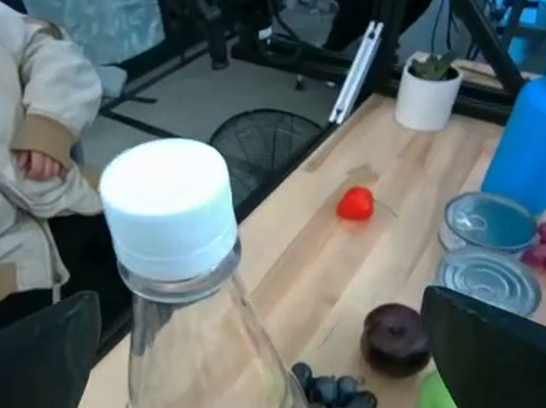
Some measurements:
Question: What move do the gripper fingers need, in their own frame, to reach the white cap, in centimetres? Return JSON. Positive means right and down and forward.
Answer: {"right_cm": -2, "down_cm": -3, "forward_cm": 0}

